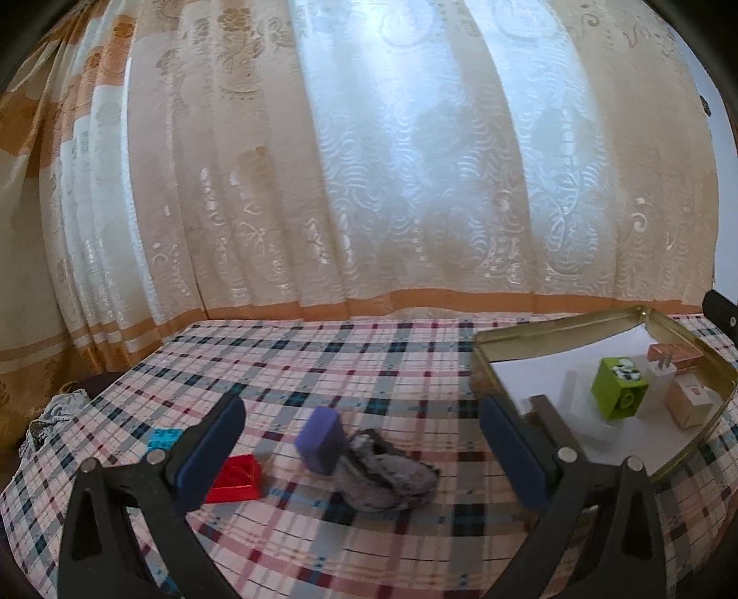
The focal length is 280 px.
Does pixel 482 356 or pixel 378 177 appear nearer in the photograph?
pixel 482 356

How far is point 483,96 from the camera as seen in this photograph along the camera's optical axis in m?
0.24

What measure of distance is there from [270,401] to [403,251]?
0.27m

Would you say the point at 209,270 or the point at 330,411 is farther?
the point at 209,270

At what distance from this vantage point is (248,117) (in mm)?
328

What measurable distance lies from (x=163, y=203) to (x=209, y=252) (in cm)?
14.8

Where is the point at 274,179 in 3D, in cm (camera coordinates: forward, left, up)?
(36.4, 12.6, 19.9)

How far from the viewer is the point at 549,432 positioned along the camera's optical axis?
146 millimetres

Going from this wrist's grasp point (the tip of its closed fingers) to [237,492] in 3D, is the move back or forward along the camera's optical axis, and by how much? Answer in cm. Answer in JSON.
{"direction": "forward", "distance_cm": 2.4}

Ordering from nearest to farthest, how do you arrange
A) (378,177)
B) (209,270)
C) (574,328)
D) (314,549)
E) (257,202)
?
1. (314,549)
2. (574,328)
3. (378,177)
4. (257,202)
5. (209,270)

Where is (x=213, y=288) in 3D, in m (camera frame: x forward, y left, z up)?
(0.487, 0.282, 0.053)

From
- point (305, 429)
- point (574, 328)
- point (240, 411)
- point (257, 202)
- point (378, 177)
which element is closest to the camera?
point (240, 411)

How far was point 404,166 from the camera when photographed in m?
0.35

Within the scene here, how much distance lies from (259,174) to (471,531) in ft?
1.59

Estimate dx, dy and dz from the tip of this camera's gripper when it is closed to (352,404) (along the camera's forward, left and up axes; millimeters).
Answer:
(127, 8, -49)

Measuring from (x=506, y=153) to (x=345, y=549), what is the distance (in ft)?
1.35

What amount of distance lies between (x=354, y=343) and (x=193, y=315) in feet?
1.25

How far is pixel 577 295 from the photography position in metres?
0.33

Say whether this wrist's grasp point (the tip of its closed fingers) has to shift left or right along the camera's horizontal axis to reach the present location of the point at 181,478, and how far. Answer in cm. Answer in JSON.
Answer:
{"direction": "left", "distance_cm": 4.8}

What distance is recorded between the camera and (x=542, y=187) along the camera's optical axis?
285 mm

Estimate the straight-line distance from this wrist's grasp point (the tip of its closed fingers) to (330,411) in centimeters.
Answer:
7.6

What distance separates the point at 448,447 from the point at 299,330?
0.975ft

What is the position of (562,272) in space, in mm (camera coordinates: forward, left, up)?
(325, -286, 62)

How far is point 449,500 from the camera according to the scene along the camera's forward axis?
0.15 meters

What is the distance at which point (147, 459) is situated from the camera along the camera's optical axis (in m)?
0.06

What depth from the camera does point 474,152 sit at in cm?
28.6

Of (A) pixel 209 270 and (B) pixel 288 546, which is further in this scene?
(A) pixel 209 270
